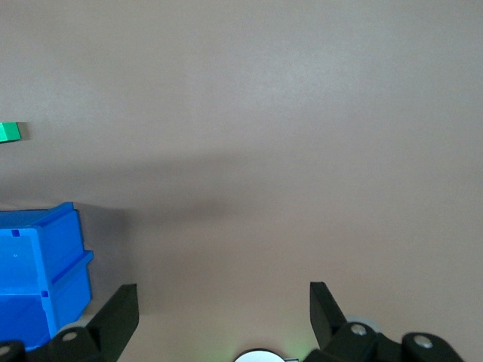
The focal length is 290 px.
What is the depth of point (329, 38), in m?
0.533
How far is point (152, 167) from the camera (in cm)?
60.2
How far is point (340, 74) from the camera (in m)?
0.547
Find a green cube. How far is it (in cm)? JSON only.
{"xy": [9, 132], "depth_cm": 56.6}
